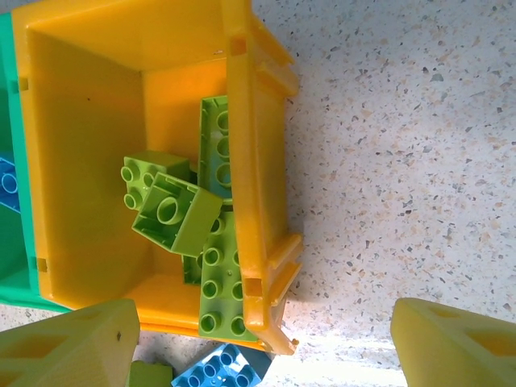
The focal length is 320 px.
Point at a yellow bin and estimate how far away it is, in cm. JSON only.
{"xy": [117, 72], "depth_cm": 19.2}
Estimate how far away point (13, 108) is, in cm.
15.6
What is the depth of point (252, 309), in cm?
12.1
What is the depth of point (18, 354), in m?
0.066
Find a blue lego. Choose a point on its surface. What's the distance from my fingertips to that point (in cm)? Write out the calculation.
Where the fingertips would meet: pixel (263, 314), depth ≈ 9.3 cm
Blue lego: pixel (10, 199), depth ≈ 20.8 cm
Ahead = object depth − fingertip depth = 20.8 − 9.3 = 11.5 cm
Right of the fingertips ≈ -16.7 cm
Down from the fingertips ≈ -3.3 cm
Straight-line distance = √(ahead² + right² + down²) = √(11.5² + (-16.7)² + (-3.3)²) = 20.5 cm
